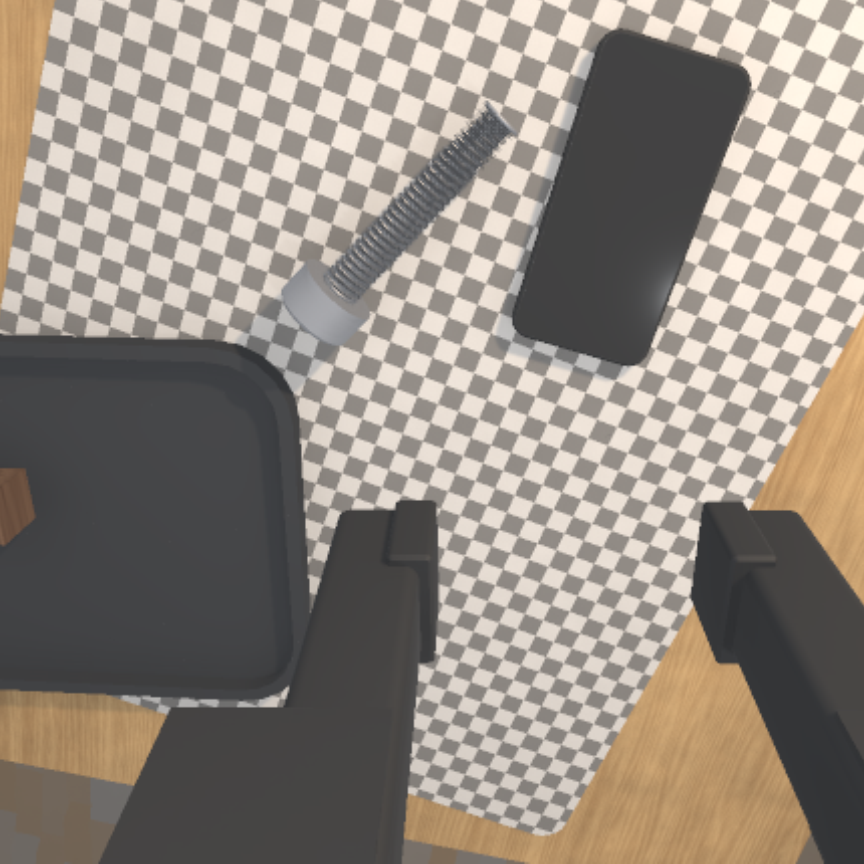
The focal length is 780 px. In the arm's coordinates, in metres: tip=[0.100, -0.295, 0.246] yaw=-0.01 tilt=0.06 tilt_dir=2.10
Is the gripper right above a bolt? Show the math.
Bolt: pixel (342, 286)
Where the gripper would land: (521, 250)
Offset right in the picture ≈ -0.081 m
Offset up in the picture ≈ -0.012 m
Picture right, in the arm's axes = (cos(yaw), sin(yaw)) = (cos(-0.01), sin(-0.01)) = (1.000, -0.010)
Picture up, in the arm's axes = (-sin(yaw), cos(yaw)) = (0.010, 1.000)
Move = offset right * picture right + offset up * picture up = -0.081 * (1.000, -0.010) + (-0.012) * (0.010, 1.000) = (-0.081, -0.011) m
Target = tip + move = (0.100, -0.295) + (-0.081, -0.011) = (0.019, -0.306) m
Length of the move = sqrt((-0.081)^2 + (-0.011)^2) = 0.082 m
Lined up (within 0.02 m)? 0.082 >= 0.02, so no
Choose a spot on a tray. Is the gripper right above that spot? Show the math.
Tray: pixel (111, 541)
Where the gripper would land: (521, 250)
Offset right in the picture ≈ -0.222 m
Offset up in the picture ≈ -0.160 m
Picture right, in the arm's axes = (cos(yaw), sin(yaw)) = (cos(-0.01), sin(-0.01)) = (1.000, -0.010)
Picture up, in the arm's axes = (-sin(yaw), cos(yaw)) = (0.010, 1.000)
Move = offset right * picture right + offset up * picture up = -0.222 * (1.000, -0.010) + (-0.160) * (0.010, 1.000) = (-0.224, -0.158) m
Target = tip + move = (0.100, -0.295) + (-0.224, -0.158) = (-0.124, -0.453) m
Length of the move = sqrt((-0.224)^2 + (-0.158)^2) = 0.274 m
Lined up (within 0.02 m)? 0.274 >= 0.02, so no
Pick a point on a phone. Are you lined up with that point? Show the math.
Phone: pixel (627, 195)
Where the gripper would land: (521, 250)
Offset right in the picture ≈ 0.047 m
Offset up in the picture ≈ 0.026 m
Picture right, in the arm's axes = (cos(yaw), sin(yaw)) = (cos(-0.01), sin(-0.01)) = (1.000, -0.010)
Picture up, in the arm's axes = (-sin(yaw), cos(yaw)) = (0.010, 1.000)
Move = offset right * picture right + offset up * picture up = 0.047 * (1.000, -0.010) + 0.026 * (0.010, 1.000) = (0.047, 0.026) m
Target = tip + move = (0.100, -0.295) + (0.047, 0.026) = (0.147, -0.269) m
Length of the move = sqrt(0.047^2 + 0.026^2) = 0.054 m
Lined up (within 0.02 m)? 0.054 >= 0.02, so no
